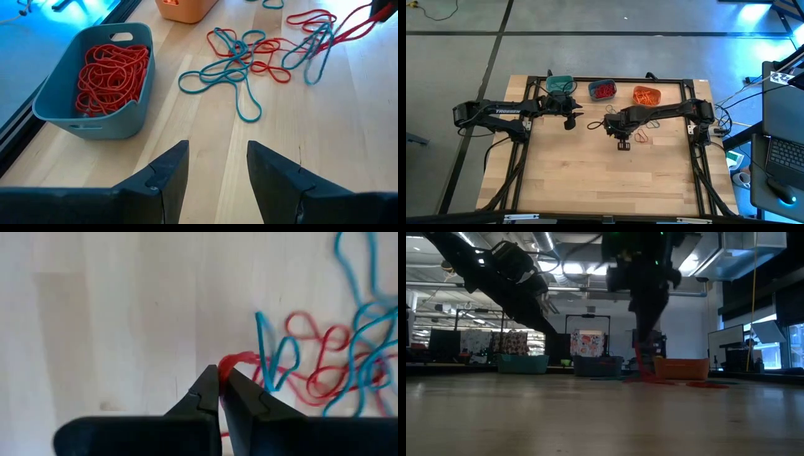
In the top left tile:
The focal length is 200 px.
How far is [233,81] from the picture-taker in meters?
0.28

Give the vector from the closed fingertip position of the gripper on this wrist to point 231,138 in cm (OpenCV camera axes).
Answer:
(2.5, 0.9, 11.9)

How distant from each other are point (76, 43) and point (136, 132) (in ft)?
0.48

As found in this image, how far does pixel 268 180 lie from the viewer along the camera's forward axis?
0.08 meters

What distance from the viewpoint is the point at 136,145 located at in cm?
23.3

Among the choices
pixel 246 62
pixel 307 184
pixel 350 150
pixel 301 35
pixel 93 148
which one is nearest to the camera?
pixel 307 184

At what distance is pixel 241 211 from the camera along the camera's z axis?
0.19 meters

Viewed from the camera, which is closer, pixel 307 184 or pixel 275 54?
pixel 307 184

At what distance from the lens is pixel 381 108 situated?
23.5cm

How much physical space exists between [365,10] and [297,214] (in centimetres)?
43.5

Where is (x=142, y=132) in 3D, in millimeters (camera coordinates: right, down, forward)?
(-70, 22, 242)

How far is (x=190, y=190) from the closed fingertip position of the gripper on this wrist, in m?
0.11

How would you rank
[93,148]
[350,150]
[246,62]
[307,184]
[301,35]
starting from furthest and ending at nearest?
[301,35] → [246,62] → [93,148] → [350,150] → [307,184]

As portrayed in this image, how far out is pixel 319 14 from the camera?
0.35 metres

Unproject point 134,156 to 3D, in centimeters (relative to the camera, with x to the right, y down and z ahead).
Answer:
(-7.4, 4.7, 22.6)

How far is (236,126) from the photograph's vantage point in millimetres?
237

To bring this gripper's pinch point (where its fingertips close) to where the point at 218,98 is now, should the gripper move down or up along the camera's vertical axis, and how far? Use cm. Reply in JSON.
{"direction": "up", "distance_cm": 3.9}

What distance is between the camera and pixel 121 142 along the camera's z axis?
0.778ft

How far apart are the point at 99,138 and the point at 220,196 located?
0.484 feet

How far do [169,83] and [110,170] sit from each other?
135mm

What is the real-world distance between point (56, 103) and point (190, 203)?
184 mm

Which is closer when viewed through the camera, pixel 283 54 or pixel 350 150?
pixel 350 150

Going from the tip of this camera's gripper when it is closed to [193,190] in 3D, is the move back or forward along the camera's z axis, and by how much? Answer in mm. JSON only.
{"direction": "forward", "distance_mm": 90}

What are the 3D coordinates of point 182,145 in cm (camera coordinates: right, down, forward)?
(-0.9, 1.5, 9.5)

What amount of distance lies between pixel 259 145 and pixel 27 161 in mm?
269

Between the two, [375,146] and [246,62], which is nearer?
[375,146]

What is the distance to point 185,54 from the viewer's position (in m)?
0.32
